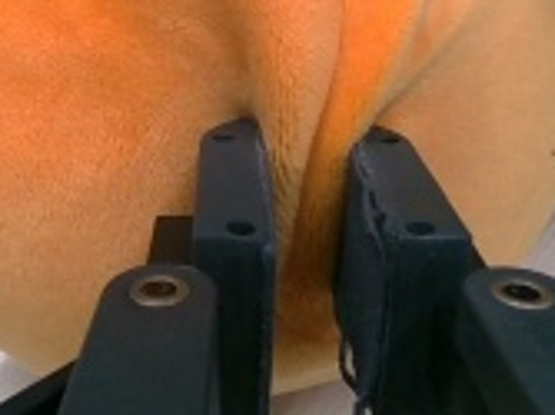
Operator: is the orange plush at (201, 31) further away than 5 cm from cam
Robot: Yep.
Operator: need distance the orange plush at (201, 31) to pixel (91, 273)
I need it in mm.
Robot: Approximately 40 mm.
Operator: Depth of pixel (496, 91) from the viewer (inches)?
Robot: Pixel (496, 91) sits about 5 in away.
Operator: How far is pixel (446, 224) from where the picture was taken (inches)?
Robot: Looks like 3 in.
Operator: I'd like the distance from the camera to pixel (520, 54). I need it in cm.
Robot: That's 11 cm.
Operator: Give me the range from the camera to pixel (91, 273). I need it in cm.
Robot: Pixel (91, 273) sits about 11 cm away.
